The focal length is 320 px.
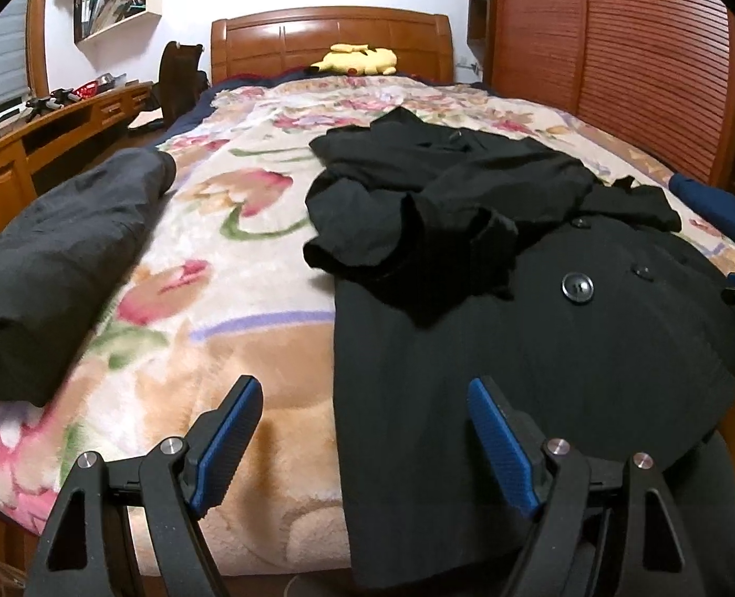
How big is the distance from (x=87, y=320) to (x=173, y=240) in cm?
12.3

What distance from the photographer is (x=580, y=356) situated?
14.4 centimetres

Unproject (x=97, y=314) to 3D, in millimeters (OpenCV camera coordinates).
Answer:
(-203, 12, 182)

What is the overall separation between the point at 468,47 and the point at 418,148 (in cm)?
188.8

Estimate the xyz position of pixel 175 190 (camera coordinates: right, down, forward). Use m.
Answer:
(-0.262, -0.148, 0.369)

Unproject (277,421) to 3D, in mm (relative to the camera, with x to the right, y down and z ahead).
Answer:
(-39, 53, 131)

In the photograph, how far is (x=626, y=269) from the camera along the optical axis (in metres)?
0.197

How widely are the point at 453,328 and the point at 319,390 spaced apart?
7.4 centimetres

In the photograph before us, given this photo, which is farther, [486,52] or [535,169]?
[486,52]

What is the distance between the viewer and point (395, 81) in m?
1.304

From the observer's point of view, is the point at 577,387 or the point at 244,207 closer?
the point at 577,387

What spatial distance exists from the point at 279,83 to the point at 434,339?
162.0 centimetres

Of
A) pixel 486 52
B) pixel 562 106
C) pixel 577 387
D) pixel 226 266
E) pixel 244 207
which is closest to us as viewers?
pixel 577 387

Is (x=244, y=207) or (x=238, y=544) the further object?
(x=244, y=207)

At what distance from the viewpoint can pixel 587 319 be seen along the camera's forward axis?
0.529 ft

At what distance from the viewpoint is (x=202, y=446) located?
69 mm

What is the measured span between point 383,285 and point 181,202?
0.301m

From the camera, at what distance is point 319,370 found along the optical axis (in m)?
0.150

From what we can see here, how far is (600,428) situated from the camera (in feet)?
0.371

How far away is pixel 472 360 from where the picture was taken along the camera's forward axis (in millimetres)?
147

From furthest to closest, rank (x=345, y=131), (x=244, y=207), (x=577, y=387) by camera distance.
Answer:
(x=345, y=131), (x=244, y=207), (x=577, y=387)

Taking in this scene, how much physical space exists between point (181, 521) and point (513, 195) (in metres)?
0.334

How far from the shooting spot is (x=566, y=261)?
0.208 metres
